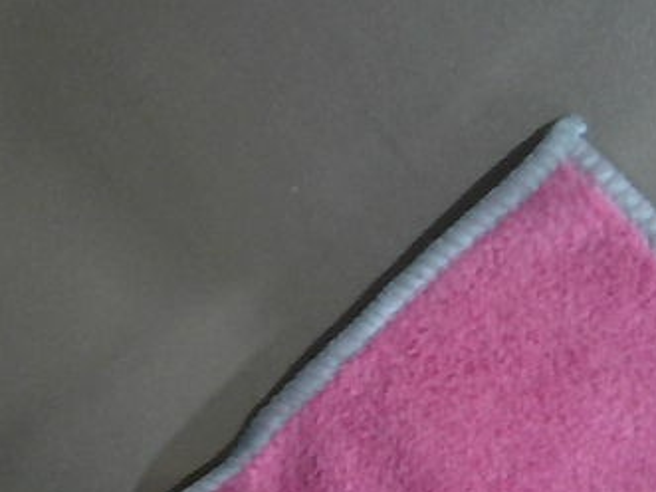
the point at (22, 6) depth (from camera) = 19 centimeters
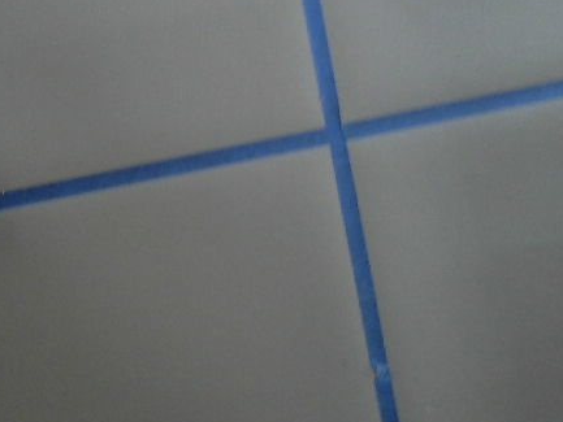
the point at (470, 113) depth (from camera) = 35 centimeters
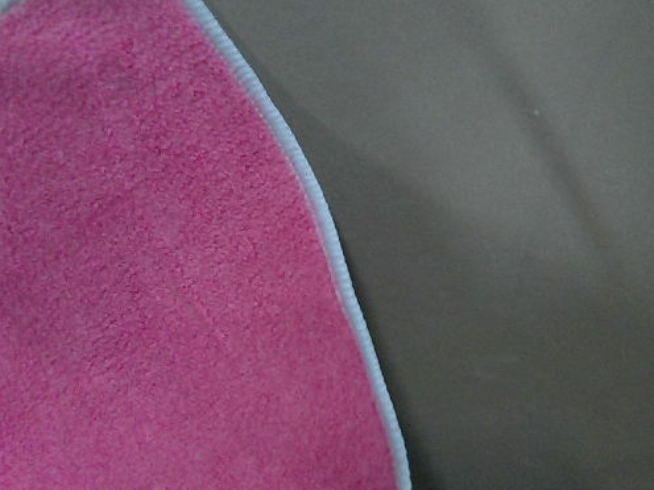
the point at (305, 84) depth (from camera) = 21 centimeters
